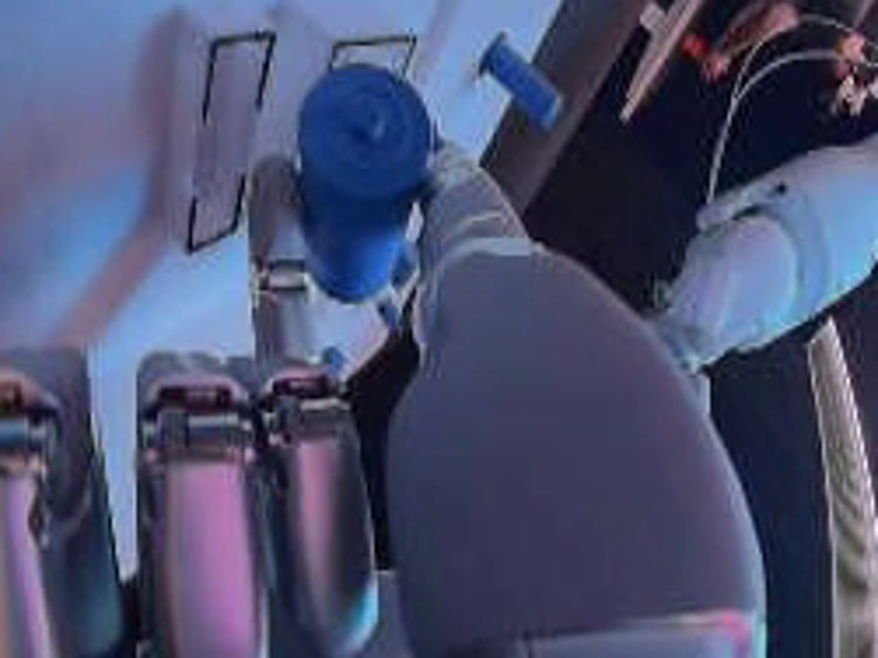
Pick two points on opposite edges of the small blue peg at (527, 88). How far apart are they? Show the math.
Actual span ≈ 4.4 cm
Edge pixels: (487, 48), (556, 117)
Apparent span = √((556 − 487)² + (117 − 48)²) = 98 px
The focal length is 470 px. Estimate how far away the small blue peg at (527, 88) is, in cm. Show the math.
Depth = focal length × actual span ÷ apparent span = 470 × 4.4 ÷ 98 = 21.1 cm
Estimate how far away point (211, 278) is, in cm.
17.1
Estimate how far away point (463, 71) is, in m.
0.223
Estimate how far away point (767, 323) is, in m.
0.310
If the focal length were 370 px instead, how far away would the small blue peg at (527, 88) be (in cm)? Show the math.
Depth = focal length × actual span ÷ apparent span = 370 × 4.4 ÷ 98 = 16.6 cm
